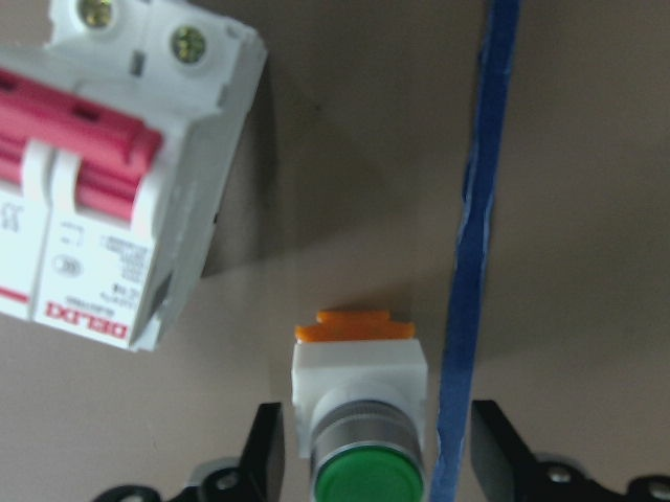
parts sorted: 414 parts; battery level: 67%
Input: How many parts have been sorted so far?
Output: 414 parts
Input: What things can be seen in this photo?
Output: A white circuit breaker with red switches, a green push button on a white base with an orange piece, a strip of blue tape, and two black gripper fingers.
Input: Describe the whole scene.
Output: A gripper's two black fingers reach in from the bottom of the view, with a green-topped push button between them. A white breaker with red levers sits at the upper left, and a blue strip runs down the plain brownish-grey surface to the right of the button.
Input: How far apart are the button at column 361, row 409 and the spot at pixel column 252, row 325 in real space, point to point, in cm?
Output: 6
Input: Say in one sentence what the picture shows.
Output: The picture looks down on electrical parts and a blue strip on a plain brownish surface, with dark gripper fingers at the bottom edge.
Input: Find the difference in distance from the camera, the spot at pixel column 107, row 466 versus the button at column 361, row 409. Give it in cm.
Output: 7
